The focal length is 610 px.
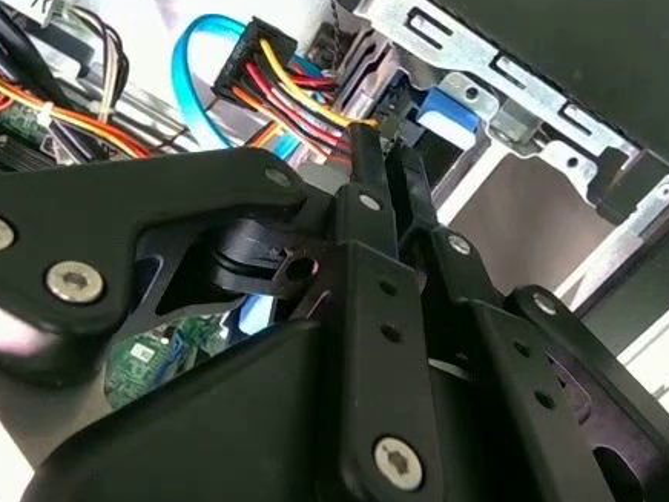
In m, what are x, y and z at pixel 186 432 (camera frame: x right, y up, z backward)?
(-0.016, -0.019, -0.066)

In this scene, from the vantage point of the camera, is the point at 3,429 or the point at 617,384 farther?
the point at 617,384

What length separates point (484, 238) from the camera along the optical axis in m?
0.287

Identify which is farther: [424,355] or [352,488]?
[424,355]

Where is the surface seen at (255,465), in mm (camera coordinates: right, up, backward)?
(-8, -23, -66)

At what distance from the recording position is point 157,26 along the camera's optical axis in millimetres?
305

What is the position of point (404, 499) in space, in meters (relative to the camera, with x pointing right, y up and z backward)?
(0.007, -0.025, -0.063)

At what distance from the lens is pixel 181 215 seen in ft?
0.300

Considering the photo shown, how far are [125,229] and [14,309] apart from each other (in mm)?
20

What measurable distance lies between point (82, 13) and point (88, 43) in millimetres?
42

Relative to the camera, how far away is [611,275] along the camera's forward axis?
173 mm

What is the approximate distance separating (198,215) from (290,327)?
23 mm

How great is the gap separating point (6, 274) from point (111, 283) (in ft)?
0.037

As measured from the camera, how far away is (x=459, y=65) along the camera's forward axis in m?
0.145

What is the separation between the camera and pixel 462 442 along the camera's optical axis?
0.083m

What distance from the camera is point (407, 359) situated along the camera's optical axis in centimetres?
8.2

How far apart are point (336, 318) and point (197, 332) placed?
30.4 centimetres

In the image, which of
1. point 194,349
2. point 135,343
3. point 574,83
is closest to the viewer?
point 574,83

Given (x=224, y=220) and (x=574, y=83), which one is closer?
(x=224, y=220)

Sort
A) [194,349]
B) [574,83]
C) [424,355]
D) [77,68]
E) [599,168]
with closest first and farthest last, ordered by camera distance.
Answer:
[424,355]
[574,83]
[599,168]
[77,68]
[194,349]

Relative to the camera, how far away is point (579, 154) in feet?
0.545

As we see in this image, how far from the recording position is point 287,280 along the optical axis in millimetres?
112

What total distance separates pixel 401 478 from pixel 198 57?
28.6 cm
